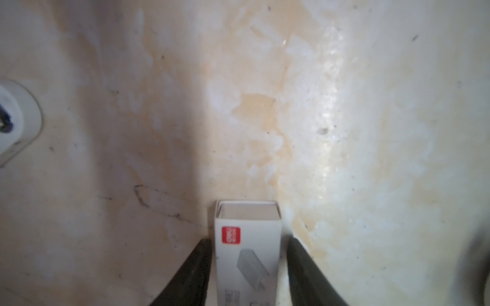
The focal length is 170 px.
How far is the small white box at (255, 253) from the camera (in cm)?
8.0
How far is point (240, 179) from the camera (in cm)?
8.8
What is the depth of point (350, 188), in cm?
8.9
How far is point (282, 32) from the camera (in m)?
0.072
